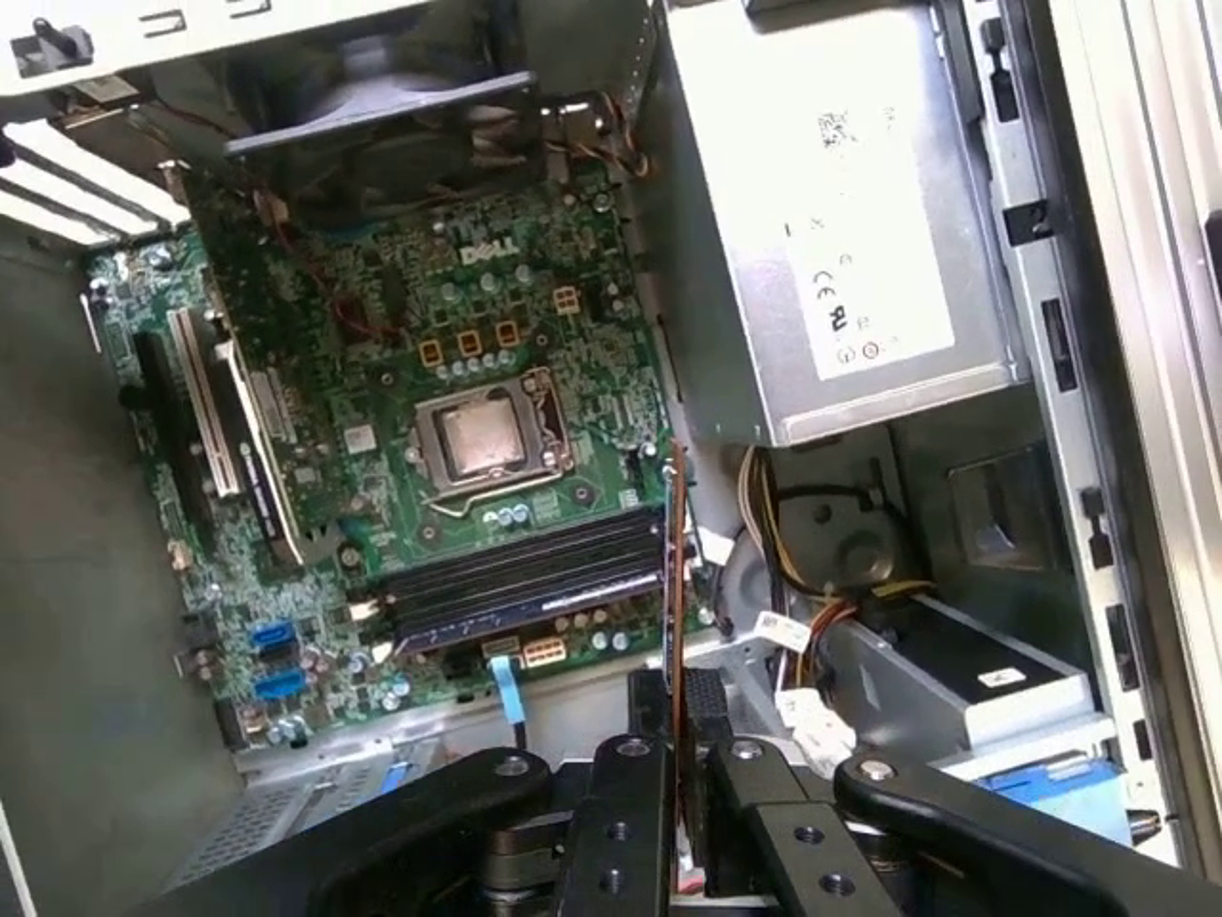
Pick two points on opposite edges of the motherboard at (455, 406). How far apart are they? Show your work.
Physical size: about 24.5 cm
Edge pixels: (150, 481), (656, 357)
Apparent size = sqrt((656 - 150)^2 + (481 - 357)^2) = 521 px
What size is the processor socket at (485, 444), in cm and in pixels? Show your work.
Physical size: about 6.8 cm
Edge pixels: (423, 463), (562, 423)
Apparent size = sqrt((562 - 423)^2 + (463 - 423)^2) = 145 px
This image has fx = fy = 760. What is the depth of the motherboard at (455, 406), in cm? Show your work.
Distance = focal length * physical size / apparent size = 760 * 24.5 / 521 = 35.7 cm
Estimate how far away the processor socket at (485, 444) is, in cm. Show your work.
Distance = focal length * physical size / apparent size = 760 * 6.8 / 145 = 35.6 cm
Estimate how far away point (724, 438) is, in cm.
29.3
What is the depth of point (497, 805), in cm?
10.1
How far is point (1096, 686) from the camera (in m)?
0.229
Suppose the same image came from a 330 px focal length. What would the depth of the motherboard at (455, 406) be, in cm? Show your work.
Distance = focal length * physical size / apparent size = 330 * 24.5 / 521 = 15.5 cm
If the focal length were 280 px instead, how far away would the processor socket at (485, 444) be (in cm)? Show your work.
Distance = focal length * physical size / apparent size = 280 * 6.8 / 145 = 13.1 cm
